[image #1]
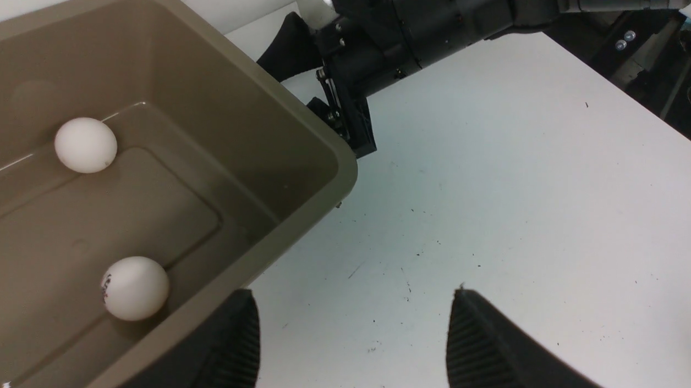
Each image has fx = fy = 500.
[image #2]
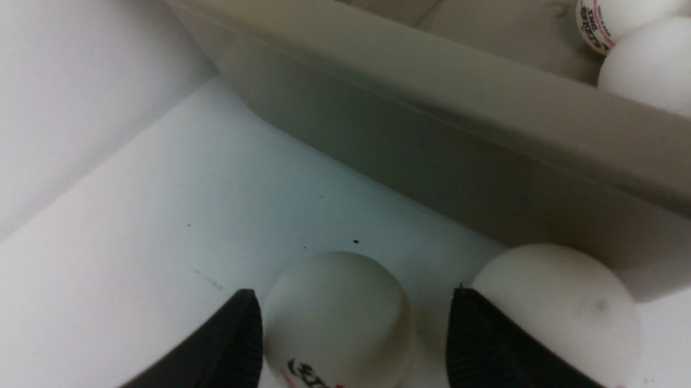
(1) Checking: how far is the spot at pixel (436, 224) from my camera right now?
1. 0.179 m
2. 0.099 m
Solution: 1
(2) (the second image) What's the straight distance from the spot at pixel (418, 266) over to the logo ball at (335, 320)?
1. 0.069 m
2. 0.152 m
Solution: 1
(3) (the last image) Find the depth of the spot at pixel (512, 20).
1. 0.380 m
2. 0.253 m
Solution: 2
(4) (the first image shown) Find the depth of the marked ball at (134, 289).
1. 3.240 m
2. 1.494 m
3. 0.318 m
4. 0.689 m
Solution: 3
